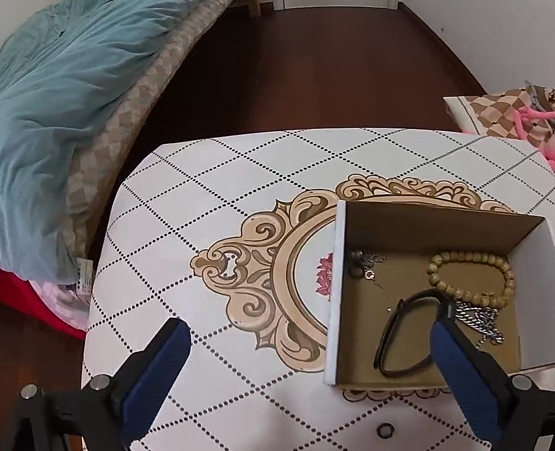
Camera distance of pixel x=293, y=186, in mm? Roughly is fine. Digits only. 291
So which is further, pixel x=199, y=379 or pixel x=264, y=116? pixel x=264, y=116
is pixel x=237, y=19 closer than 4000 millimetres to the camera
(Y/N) Y.
